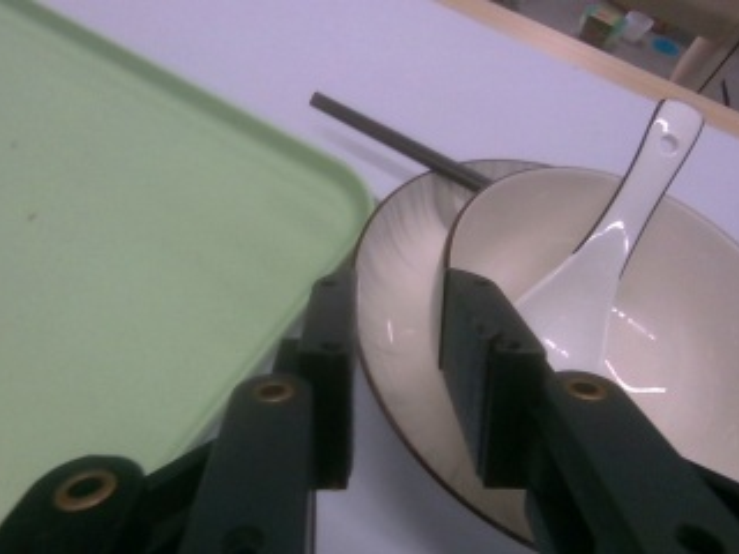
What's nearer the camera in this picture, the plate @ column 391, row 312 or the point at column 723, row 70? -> plate @ column 391, row 312
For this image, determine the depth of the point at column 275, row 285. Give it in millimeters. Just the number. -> 212
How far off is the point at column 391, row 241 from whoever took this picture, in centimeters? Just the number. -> 21.4
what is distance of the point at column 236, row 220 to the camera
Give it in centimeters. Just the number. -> 23.2
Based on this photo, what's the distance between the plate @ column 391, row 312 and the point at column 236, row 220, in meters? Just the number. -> 0.089
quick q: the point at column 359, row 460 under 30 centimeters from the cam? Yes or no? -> Yes
